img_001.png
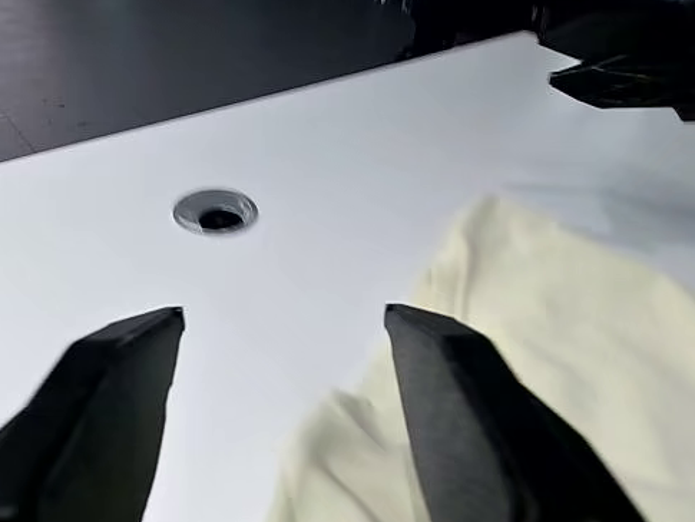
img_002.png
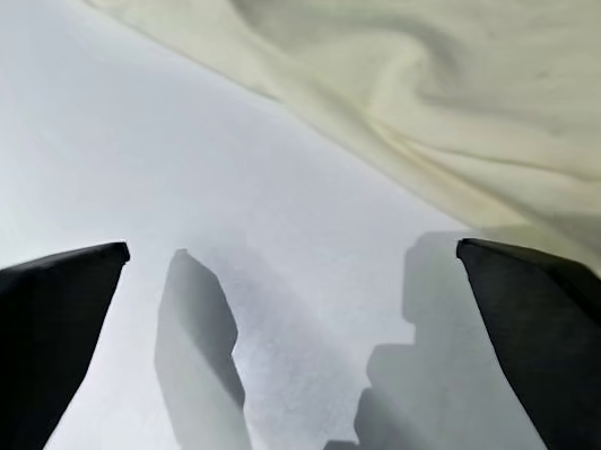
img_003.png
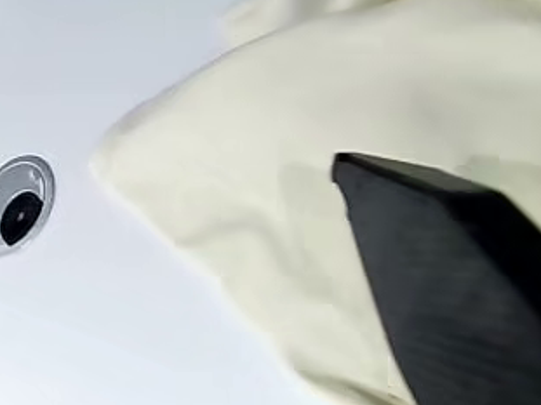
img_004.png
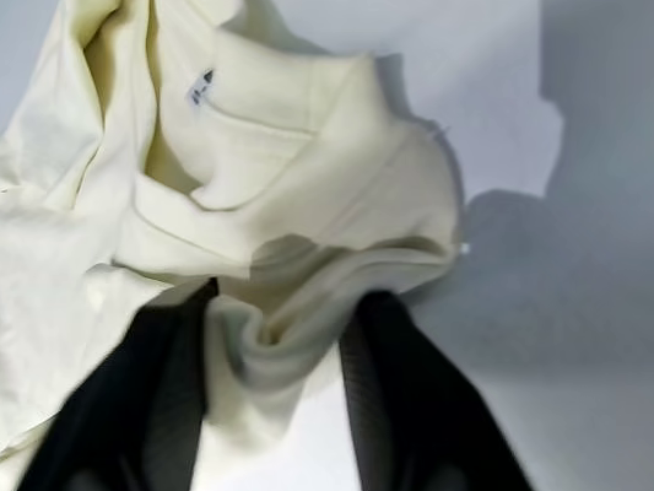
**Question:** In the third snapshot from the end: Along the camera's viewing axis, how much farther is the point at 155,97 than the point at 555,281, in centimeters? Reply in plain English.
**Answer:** Measured from the camera, the point at 155,97 sits behind the point at 555,281 by 10.9cm.

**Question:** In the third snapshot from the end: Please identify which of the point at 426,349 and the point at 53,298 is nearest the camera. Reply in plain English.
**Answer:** Of the point at 426,349 and the point at 53,298, the camera is closer to the point at 53,298.

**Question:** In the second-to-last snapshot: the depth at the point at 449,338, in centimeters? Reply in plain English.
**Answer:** In camera coordinates, the point at 449,338 has a depth of 7.5cm.

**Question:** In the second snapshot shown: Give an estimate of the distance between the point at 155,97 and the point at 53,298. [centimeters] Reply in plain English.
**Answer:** The Euclidean distance from the point at 155,97 to the point at 53,298 measures 12.3cm.

